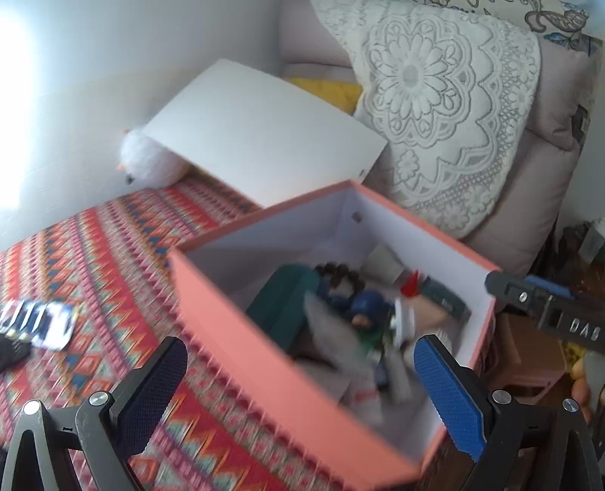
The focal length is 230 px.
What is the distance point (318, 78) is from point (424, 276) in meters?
0.617

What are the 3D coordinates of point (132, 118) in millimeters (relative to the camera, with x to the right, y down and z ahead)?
(-449, -363, 460)

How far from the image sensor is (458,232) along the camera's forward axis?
0.484 meters

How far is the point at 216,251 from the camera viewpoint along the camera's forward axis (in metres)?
0.256

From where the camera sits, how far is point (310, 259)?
1.452 ft

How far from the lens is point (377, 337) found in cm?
29.9

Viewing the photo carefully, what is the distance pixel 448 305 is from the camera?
335mm

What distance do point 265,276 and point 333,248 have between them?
170 millimetres

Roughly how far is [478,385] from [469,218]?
53.1 centimetres

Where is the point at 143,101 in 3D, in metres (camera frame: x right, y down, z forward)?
(-0.422, -0.408, 0.457)

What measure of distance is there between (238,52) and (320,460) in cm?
95.9

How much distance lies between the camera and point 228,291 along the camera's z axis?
1.050 ft

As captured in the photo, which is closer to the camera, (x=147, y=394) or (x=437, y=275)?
(x=147, y=394)

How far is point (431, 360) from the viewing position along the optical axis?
83 mm

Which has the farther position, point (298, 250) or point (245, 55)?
point (245, 55)

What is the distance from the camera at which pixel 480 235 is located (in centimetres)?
46.4
